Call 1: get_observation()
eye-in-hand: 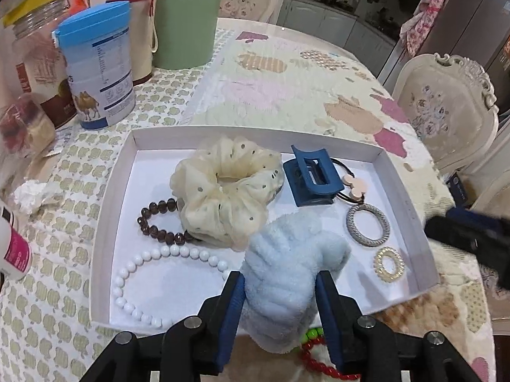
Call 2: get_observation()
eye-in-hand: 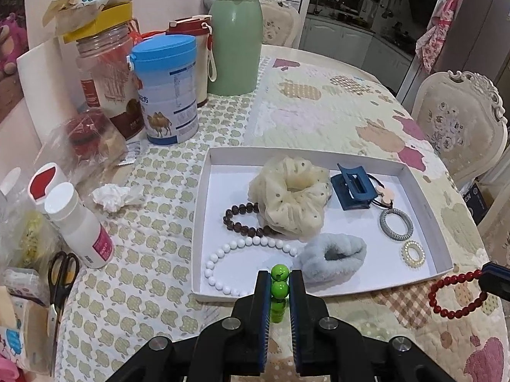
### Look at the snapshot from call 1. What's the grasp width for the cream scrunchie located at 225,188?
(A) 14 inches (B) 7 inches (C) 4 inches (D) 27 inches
C

